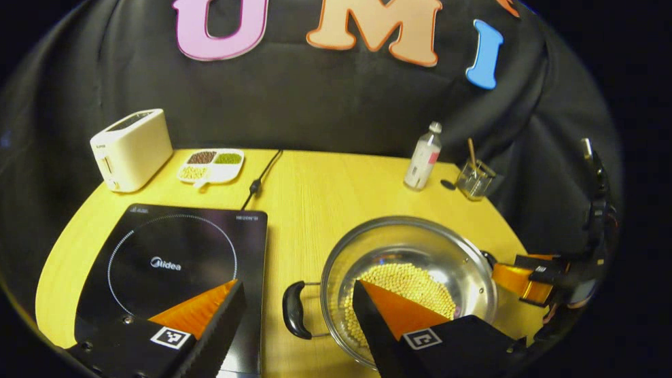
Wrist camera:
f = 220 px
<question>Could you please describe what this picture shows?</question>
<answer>A wooden table against a black cloth backdrop with colourful letters holds a toaster, a divided tray of beans, a black induction cooktop, a bottle, a glass container and a metal pan of yellow beads or beans, with gripper jaws in the foreground.</answer>
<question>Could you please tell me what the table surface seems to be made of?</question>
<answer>The table surface appears to be made of light-coloured wood.</answer>
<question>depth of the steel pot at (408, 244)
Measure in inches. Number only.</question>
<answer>12.4</answer>
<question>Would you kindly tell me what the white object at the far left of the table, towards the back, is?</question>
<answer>A white toaster.</answer>
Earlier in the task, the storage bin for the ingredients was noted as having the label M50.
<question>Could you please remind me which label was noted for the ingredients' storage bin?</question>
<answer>The storage bin's label was noted as M50.</answer>
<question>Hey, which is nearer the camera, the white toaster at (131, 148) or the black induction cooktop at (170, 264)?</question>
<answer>black induction cooktop</answer>
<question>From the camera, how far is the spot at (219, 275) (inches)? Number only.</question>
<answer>8.2</answer>
